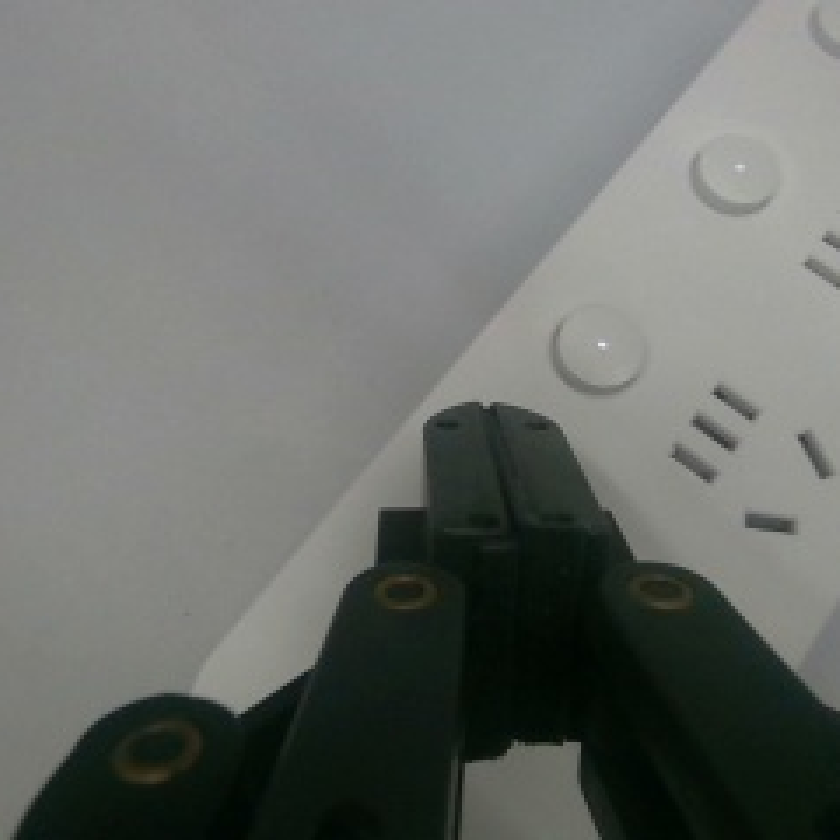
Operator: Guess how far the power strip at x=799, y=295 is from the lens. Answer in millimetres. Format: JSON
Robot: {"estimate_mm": 131}
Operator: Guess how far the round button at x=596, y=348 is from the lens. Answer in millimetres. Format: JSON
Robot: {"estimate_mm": 127}
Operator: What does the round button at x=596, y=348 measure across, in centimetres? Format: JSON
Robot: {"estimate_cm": 1.5}
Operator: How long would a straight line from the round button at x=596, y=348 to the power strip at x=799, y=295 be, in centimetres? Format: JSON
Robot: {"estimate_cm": 3.8}
